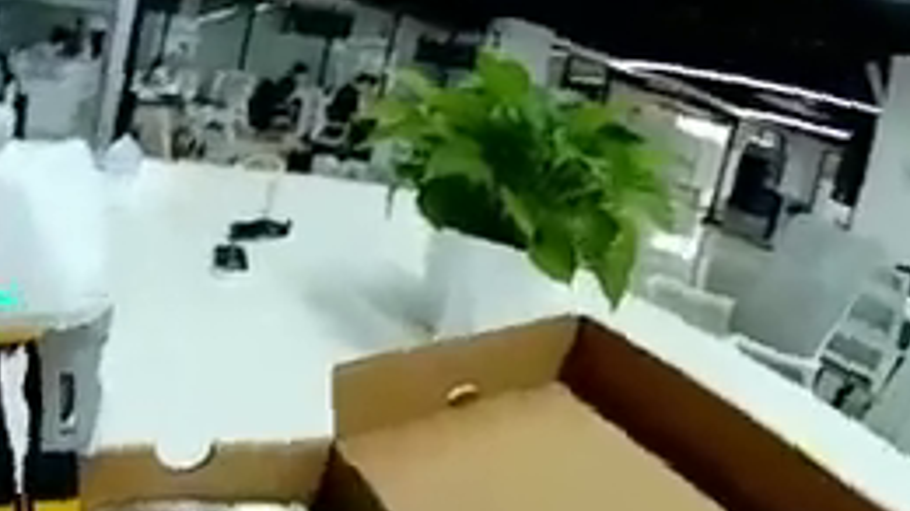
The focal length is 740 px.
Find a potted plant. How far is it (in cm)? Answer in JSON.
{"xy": [537, 187], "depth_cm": 74.0}
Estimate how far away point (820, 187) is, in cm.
502.6
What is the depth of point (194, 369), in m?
0.632
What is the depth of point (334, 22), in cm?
542.3
